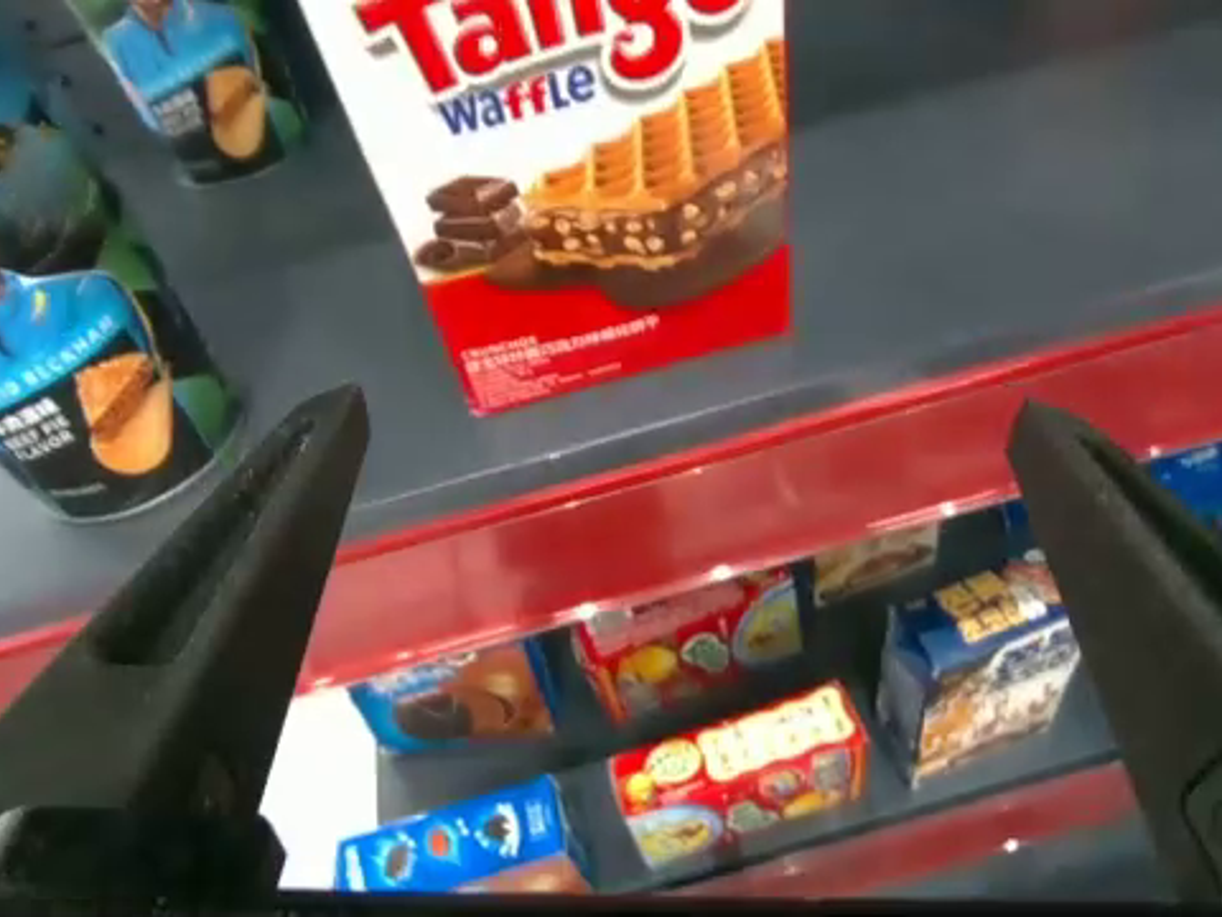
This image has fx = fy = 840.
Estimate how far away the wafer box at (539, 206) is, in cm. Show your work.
Real size ≈ 9.8 cm
Edges: (388, 206), (787, 206)
Size in the image = 787 - 388 = 399 px
Distance = focal length · real size / size in the image = 840 · 9.8 / 399 = 20.6 cm
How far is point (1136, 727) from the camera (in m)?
0.096
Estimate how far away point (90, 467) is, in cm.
23.0
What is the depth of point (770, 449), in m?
0.227
